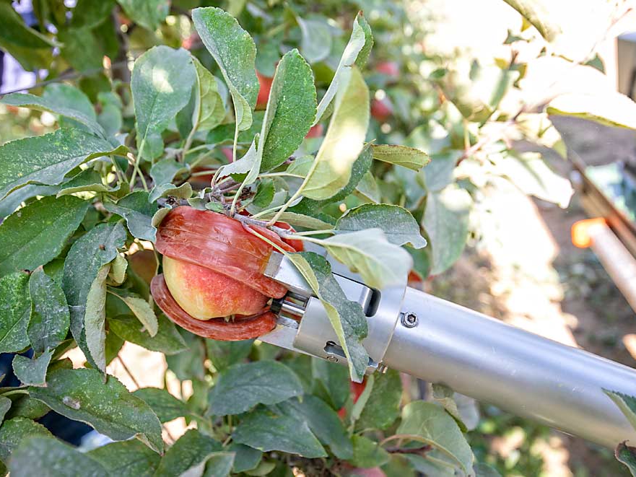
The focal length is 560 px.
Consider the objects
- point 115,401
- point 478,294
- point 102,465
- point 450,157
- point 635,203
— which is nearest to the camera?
point 102,465

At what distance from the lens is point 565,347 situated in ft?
1.31

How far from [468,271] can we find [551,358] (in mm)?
2034

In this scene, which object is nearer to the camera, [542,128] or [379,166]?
[542,128]

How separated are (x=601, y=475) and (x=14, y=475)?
1639mm

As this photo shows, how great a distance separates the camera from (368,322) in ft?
1.27

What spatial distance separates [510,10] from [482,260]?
6.21 ft

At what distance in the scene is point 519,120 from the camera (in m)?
0.66

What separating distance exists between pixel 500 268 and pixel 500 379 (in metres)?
2.09

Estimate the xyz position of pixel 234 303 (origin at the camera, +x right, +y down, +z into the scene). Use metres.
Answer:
(-0.06, 0.05, 0.41)

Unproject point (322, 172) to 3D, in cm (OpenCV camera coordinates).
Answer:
(0, -4, 34)

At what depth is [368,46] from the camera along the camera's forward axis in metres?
0.42

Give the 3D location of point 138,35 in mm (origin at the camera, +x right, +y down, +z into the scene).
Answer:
(-313, -355, 986)

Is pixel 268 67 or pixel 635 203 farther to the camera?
pixel 635 203

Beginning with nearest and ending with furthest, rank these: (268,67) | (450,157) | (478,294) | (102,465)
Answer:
(102,465)
(450,157)
(268,67)
(478,294)

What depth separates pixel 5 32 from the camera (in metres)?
0.71

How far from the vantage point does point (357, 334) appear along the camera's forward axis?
0.37 metres

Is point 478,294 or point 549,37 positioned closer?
point 549,37

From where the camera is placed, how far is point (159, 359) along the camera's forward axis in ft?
6.13

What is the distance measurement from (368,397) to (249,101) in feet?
1.13

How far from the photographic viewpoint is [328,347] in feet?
1.31

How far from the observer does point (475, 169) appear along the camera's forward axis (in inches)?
27.3

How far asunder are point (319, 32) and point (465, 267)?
1723 millimetres
